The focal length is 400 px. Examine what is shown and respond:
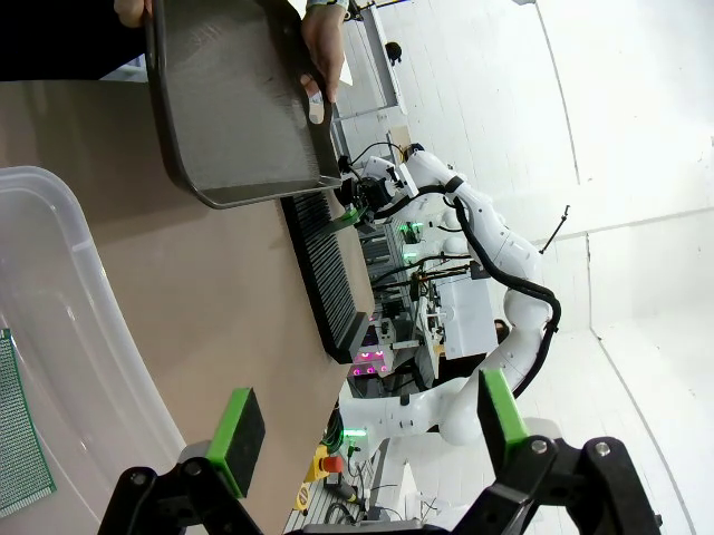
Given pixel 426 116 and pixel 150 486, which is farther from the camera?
pixel 426 116

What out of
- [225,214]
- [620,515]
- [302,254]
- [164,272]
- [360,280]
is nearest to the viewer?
[620,515]

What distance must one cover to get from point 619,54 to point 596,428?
149.96 inches

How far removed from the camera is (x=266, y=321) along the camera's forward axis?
0.57 m

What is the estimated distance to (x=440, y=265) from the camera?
281.5 centimetres

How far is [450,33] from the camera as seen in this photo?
3.57 meters

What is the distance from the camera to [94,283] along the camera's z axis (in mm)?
193

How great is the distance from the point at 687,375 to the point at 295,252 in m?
4.38

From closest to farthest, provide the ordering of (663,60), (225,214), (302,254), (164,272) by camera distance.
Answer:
(164,272), (225,214), (302,254), (663,60)

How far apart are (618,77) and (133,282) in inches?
186.03

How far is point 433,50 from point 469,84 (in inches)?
19.85

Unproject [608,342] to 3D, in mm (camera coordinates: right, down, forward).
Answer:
(2881, 793, 3979)

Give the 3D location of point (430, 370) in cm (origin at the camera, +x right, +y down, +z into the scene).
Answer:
(51.8, 68.8, 278.6)

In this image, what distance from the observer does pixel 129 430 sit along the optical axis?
8.98 inches

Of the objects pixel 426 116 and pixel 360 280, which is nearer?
pixel 360 280

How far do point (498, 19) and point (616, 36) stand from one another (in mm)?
1352

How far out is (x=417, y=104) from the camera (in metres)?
3.90

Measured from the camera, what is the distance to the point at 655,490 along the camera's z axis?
2.21 m

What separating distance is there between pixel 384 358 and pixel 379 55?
2.49m

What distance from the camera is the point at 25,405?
20.0 centimetres

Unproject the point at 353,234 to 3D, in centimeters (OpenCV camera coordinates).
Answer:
(-1.0, -10.0, 103.7)

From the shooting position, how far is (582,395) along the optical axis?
3.44 m

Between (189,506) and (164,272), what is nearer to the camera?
(189,506)
